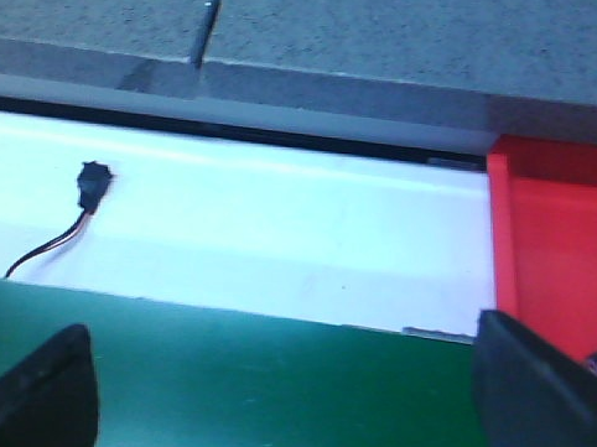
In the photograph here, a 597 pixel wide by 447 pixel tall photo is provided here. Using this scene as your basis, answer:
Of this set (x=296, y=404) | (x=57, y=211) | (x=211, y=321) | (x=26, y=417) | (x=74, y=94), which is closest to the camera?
(x=26, y=417)

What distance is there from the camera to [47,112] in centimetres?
51.5

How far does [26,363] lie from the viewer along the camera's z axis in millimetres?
93

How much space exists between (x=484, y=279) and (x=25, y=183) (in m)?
0.354

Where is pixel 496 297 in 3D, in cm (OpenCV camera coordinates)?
(12.6, 4.7, 39.9)

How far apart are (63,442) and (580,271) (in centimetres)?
41.9

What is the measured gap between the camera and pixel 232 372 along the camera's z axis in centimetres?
32.7

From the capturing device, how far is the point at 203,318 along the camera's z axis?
342 millimetres

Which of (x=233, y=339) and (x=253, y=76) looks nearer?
(x=233, y=339)

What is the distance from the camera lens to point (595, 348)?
0.414m

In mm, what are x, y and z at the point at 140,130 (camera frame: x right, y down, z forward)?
(-133, -78, 507)

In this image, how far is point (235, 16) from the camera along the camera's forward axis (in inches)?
17.47

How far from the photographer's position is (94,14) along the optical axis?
17.35 inches

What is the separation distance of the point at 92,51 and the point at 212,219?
148mm

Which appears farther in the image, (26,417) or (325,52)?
(325,52)

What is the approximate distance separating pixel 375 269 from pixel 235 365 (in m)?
0.149

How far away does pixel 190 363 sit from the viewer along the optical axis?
32.9 cm

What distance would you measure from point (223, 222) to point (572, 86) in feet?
0.852

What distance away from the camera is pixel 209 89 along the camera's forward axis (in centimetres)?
44.2

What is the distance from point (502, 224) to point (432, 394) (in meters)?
0.152

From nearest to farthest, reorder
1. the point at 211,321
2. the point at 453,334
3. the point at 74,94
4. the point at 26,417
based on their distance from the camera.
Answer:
1. the point at 26,417
2. the point at 211,321
3. the point at 453,334
4. the point at 74,94

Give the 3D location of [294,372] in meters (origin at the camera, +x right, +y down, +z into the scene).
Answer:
(-0.002, 0.079, 0.328)
